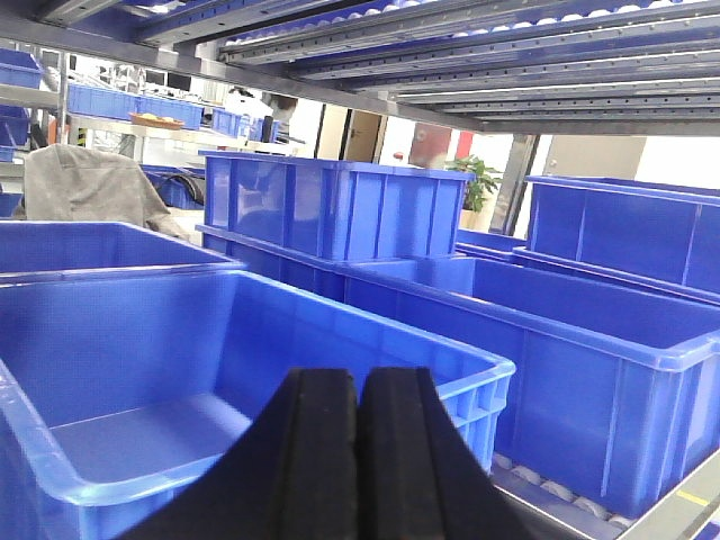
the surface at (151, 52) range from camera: 932 mm
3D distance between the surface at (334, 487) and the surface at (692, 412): 613 mm
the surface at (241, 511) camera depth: 74 mm
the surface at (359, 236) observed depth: 880 mm
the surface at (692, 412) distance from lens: 563 mm
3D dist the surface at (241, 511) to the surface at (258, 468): 10 mm
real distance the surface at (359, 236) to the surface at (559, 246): 429 mm
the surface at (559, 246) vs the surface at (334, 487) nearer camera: The surface at (334, 487)
